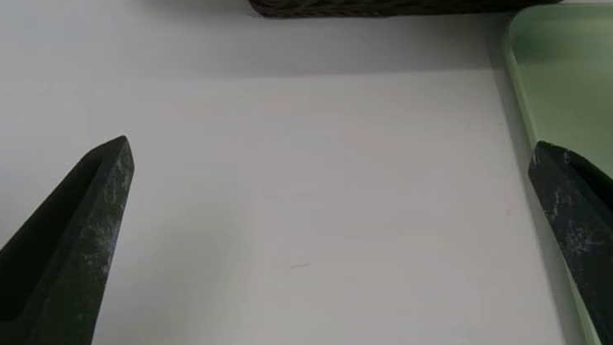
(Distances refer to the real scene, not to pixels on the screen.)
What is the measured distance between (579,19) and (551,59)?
0.04 meters

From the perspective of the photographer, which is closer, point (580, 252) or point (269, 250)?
point (580, 252)

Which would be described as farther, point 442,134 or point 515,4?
point 515,4

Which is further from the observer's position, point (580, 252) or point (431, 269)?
point (431, 269)

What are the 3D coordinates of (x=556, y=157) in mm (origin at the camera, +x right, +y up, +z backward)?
(53, 3, -116)

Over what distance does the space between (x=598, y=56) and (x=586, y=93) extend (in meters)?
0.04

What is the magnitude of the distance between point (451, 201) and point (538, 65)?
4.84 inches

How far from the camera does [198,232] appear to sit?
30.5 centimetres

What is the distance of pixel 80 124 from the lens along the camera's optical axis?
1.091ft

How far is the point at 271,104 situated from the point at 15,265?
0.27 meters

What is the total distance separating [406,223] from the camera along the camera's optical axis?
1.031 feet

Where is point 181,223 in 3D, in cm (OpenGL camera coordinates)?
(-7.2, -3.0, -30.7)

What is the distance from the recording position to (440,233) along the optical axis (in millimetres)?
313

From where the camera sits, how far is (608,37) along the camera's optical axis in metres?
0.38

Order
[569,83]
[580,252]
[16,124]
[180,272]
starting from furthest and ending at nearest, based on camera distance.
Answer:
[569,83] > [16,124] > [180,272] > [580,252]

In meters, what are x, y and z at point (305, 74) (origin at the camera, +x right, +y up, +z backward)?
(-0.001, 0.065, -0.358)

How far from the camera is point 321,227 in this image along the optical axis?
0.31m

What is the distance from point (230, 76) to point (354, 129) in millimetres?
89

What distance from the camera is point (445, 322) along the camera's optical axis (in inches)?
11.45

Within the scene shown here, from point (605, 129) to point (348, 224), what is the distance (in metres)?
0.18

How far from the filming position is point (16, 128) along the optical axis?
32.9 cm

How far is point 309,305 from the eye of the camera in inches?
11.45

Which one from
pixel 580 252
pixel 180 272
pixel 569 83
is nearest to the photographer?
pixel 580 252
